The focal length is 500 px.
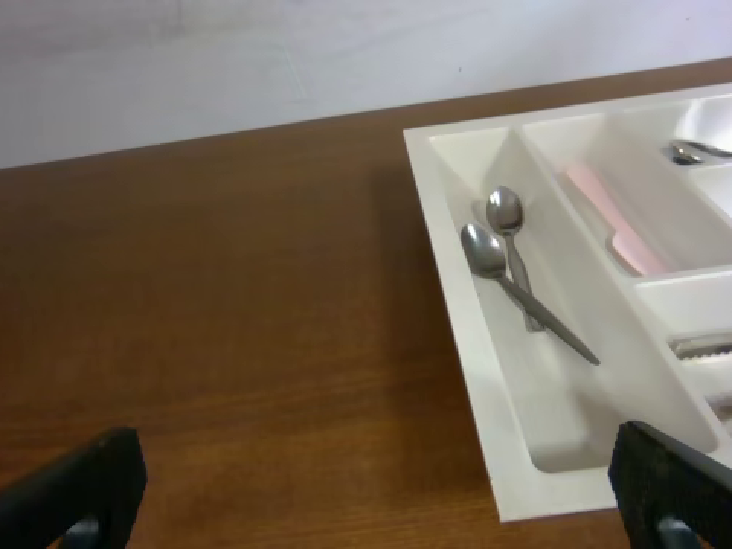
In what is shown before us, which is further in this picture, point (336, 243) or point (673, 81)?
point (673, 81)

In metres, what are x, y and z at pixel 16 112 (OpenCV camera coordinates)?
(-0.401, -0.186, 0.575)

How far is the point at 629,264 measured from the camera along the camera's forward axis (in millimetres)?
330

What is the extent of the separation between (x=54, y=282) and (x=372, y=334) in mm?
280

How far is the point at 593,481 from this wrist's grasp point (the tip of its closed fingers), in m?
0.125

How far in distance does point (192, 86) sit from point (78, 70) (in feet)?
0.398

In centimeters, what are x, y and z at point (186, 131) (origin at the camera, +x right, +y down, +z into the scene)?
(-21.6, -17.2, 60.4)

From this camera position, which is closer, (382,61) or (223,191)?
(223,191)

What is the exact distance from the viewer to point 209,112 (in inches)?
23.30

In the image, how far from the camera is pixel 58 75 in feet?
1.820

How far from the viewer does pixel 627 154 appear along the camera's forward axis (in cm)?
37.8

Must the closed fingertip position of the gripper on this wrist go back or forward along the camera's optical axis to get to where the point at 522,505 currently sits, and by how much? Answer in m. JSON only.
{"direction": "forward", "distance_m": 0.081}

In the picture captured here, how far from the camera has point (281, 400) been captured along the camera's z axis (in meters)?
0.291

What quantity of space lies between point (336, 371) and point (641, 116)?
32.9cm

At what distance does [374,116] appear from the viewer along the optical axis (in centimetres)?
58.1

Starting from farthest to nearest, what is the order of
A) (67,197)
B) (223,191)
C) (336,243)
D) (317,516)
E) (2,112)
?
(2,112)
(67,197)
(223,191)
(336,243)
(317,516)

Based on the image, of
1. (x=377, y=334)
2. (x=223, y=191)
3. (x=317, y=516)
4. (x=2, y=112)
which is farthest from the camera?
(x=2, y=112)

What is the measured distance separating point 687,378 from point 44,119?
67.3 centimetres

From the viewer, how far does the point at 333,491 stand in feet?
0.803

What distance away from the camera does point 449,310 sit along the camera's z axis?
257 millimetres

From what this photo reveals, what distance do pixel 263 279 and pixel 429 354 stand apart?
0.482ft

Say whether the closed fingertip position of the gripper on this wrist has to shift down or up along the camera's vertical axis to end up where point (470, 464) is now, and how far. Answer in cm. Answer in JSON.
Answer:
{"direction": "down", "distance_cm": 6.1}

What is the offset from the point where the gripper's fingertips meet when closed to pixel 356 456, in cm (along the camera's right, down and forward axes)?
(-0.7, 6.1, 16.2)

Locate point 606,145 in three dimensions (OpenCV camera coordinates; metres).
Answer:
(0.201, -0.108, 0.407)

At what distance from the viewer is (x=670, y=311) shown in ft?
0.861

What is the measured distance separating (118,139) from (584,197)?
53.0 cm

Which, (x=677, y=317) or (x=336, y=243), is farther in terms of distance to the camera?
(x=336, y=243)
